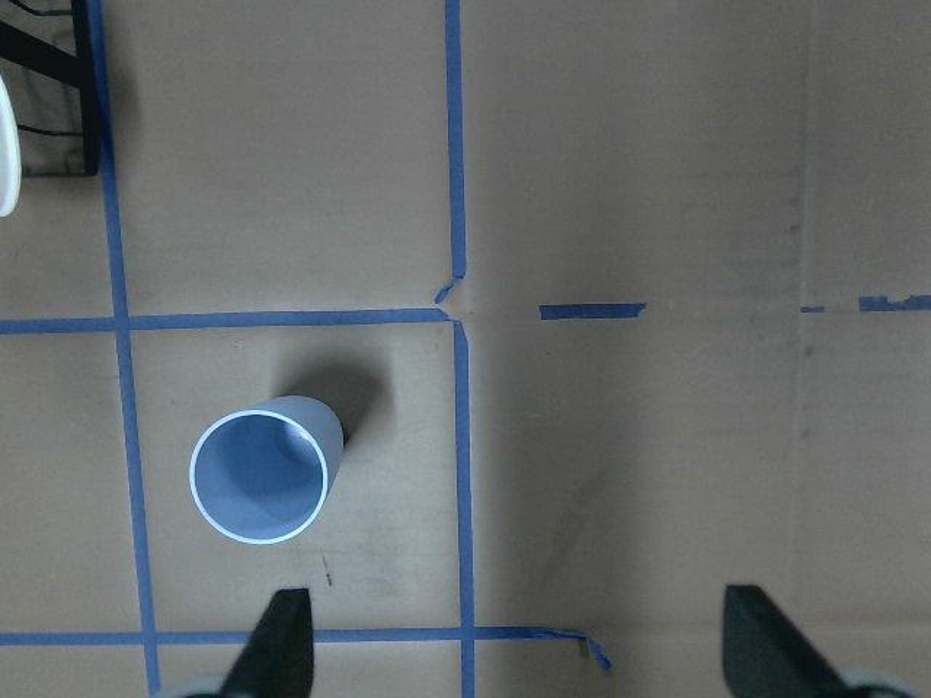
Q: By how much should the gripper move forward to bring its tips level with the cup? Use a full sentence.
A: The fingertips would draw level with the cup after a forward move of 12.1in.
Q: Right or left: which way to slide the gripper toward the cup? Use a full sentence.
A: To center on the cup, the arm must translate left.
